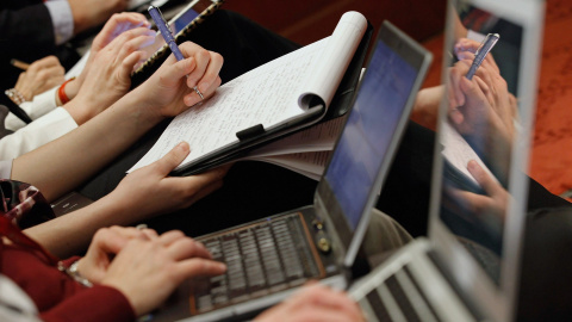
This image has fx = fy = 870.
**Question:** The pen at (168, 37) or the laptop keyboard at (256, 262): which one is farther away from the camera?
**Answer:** The pen.

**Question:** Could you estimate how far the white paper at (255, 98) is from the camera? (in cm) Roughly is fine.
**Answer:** 99 centimetres.

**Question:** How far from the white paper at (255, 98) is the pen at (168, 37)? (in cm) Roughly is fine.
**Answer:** 15 centimetres.

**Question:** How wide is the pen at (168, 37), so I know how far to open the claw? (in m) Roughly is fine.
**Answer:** 0.01 metres.

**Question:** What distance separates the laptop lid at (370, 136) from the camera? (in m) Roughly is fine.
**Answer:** 0.78 metres.

